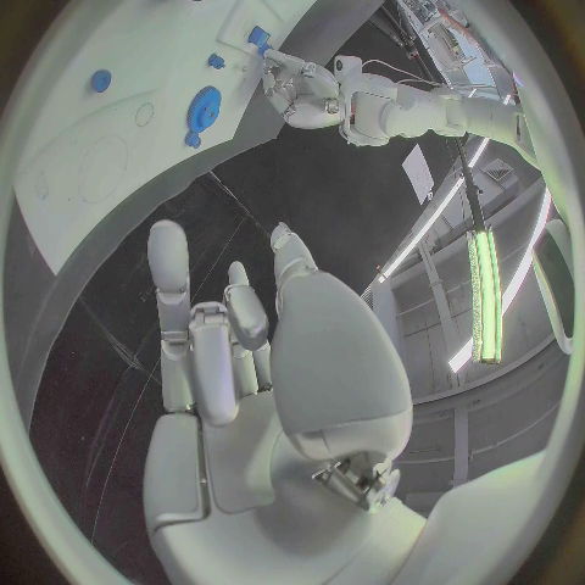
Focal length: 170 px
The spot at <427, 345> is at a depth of 205 cm.
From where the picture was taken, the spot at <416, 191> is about 88 cm away.
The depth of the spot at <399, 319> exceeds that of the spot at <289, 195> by 149 cm.
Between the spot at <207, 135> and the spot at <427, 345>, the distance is 318 cm.
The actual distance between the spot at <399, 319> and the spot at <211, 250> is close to 289 cm.
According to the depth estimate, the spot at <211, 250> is 75 cm from the camera.
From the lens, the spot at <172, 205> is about 61 cm away.
